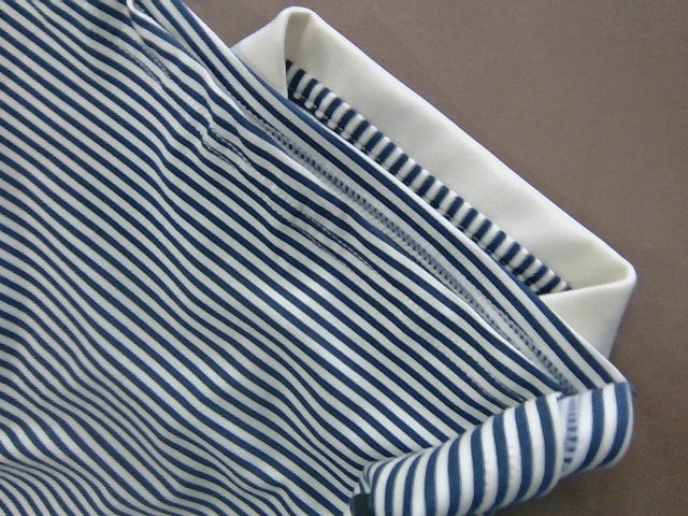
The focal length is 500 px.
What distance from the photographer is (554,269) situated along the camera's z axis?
194 mm

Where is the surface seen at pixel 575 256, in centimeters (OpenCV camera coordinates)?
(8.9, 0.0, 19.2)

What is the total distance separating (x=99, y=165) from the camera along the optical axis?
0.221 metres

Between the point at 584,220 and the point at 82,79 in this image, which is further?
the point at 82,79

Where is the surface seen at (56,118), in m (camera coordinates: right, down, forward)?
(-0.129, -0.062, 0.222)

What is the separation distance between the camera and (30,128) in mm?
223

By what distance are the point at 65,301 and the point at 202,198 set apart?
8.1 cm

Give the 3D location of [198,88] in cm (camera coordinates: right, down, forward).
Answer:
(-6.1, -7.0, 20.8)

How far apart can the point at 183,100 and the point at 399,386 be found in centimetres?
14.8

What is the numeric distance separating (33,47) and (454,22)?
0.184 metres

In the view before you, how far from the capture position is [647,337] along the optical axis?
19.4 cm

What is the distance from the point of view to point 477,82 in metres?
0.198

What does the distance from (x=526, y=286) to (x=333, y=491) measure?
11.3 cm

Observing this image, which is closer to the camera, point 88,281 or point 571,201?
point 571,201

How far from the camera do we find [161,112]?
0.702ft

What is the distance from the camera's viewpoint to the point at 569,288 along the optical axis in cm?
19.4

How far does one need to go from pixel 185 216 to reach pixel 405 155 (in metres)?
0.096

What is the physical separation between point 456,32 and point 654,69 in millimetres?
77

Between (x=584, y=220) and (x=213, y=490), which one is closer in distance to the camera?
(x=584, y=220)

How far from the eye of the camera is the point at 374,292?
7.84 inches

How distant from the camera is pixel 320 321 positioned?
201mm
